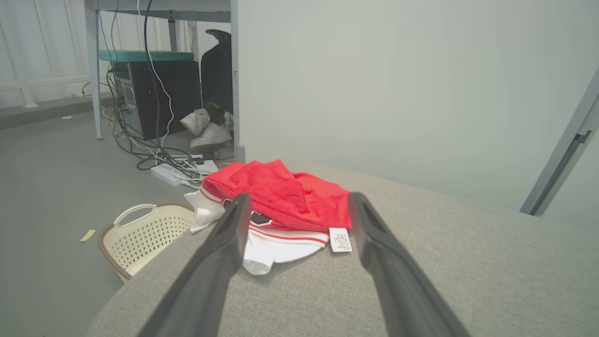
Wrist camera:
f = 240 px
Which of the computer tower at (156,96) and the garment at (280,196) is at the greater distance from the camera?
=> The computer tower.
Which of the point at (353,23) and the point at (86,112) is at the greater distance from the camera?
=> The point at (86,112).
Which of the point at (263,34) and the point at (261,316) is at the greater distance from the camera?
=> The point at (263,34).
Which of the point at (462,102) and the point at (426,205) is at the greater distance from the camera?
=> The point at (462,102).
What is the depth value of the point at (192,123)? Use cm.
=> Approx. 139.5 centimetres.
distance the computer tower at (156,96) and the point at (192,123)
Use cm.
=> Approx. 38.5 centimetres.
